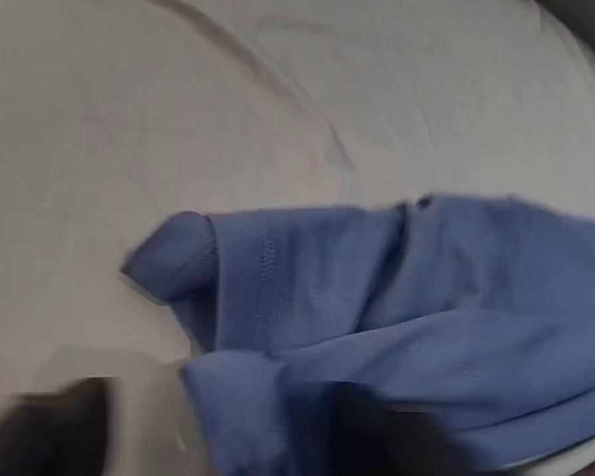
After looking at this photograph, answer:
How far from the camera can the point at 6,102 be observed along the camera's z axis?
0.205m

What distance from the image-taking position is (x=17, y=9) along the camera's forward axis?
267 mm

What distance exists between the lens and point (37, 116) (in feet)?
0.699

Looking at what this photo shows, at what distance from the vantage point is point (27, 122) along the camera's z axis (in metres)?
0.206

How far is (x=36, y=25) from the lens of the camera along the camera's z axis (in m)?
0.264
